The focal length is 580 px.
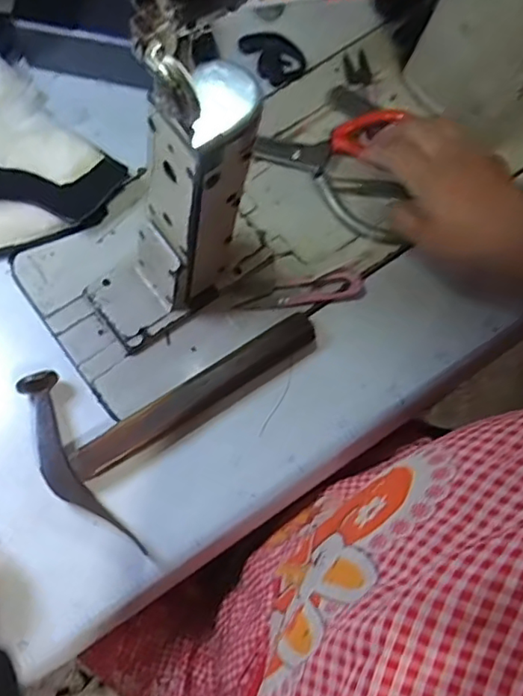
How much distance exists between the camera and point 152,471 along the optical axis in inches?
16.79

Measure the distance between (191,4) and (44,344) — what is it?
0.278 m

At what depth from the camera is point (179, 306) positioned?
1.523 feet

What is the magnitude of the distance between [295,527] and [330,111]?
1.166 ft

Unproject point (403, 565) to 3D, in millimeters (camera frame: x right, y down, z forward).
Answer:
(59, 93, 248)

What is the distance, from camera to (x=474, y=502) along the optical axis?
0.841 ft

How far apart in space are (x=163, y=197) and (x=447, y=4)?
0.289 meters

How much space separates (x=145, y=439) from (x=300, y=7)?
16.19 inches

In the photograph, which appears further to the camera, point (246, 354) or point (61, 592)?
point (246, 354)

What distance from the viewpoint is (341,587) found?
261 mm

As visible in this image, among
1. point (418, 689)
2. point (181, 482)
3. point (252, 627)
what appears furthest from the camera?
point (181, 482)

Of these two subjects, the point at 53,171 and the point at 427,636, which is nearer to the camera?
the point at 427,636

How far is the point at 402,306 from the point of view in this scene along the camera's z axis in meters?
0.517

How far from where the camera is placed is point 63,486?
394 mm

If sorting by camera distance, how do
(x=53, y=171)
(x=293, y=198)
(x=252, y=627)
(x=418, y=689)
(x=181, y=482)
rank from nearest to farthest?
(x=418, y=689) < (x=252, y=627) < (x=181, y=482) < (x=53, y=171) < (x=293, y=198)

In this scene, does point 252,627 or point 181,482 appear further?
point 181,482

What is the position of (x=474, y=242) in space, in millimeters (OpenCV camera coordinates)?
(144, -67, 468)

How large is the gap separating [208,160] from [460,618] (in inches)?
9.75

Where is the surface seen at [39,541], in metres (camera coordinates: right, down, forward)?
(-0.168, 0.146, 0.403)

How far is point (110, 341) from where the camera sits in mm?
456

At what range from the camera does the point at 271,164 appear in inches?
21.04

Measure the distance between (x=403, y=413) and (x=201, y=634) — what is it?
25.3 centimetres

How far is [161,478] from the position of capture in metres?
0.427
